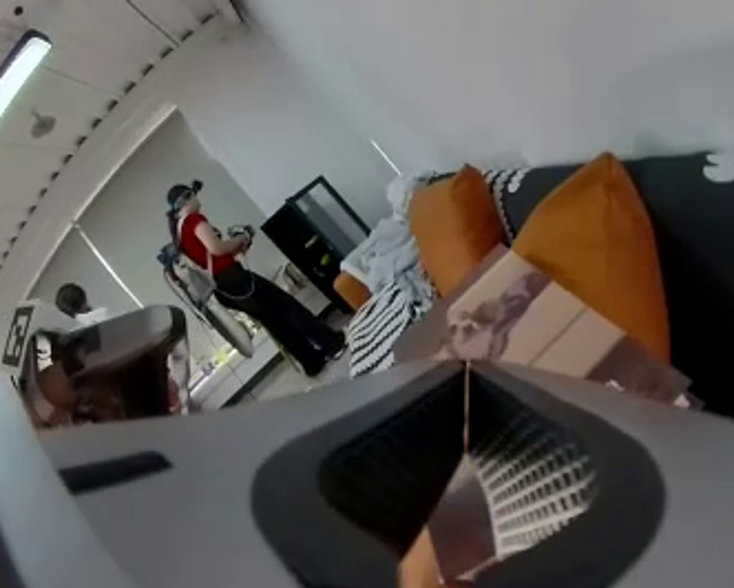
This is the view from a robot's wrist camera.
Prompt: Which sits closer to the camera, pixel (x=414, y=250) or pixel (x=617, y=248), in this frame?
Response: It's pixel (x=617, y=248).

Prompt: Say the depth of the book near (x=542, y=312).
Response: About 22.4 cm.

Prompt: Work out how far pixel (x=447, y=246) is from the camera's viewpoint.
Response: About 70.9 cm.

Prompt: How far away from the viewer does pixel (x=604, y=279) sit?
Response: Estimated at 23.0 cm.

